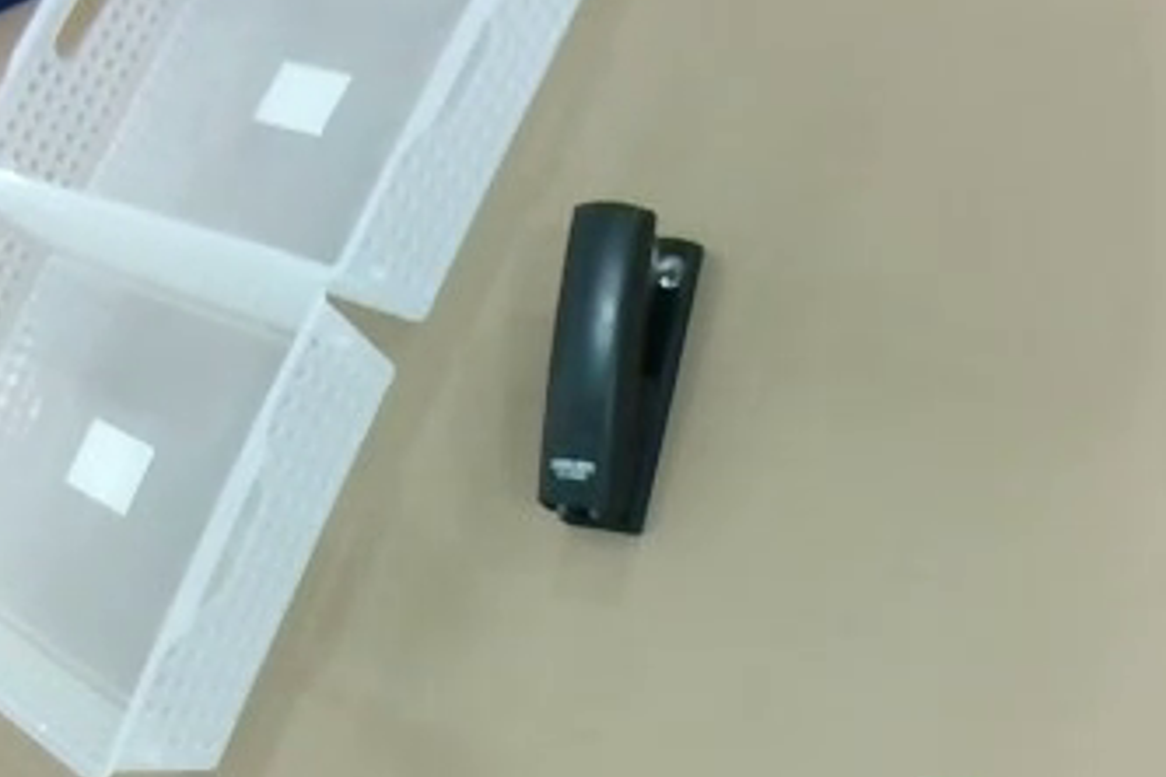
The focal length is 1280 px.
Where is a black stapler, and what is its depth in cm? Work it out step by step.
Pixel: (628, 281)
Endpoints: (585, 526), (643, 209)
Apparent span = sqrt((643 - 585)^2 + (526 - 209)^2) = 322 px
Actual span: about 11.6 cm
Distance = focal length * actual span / apparent span = 1280 * 11.6 / 322 = 46.1 cm
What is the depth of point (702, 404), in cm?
48.0
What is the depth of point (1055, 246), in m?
0.436
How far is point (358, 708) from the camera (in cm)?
50.5
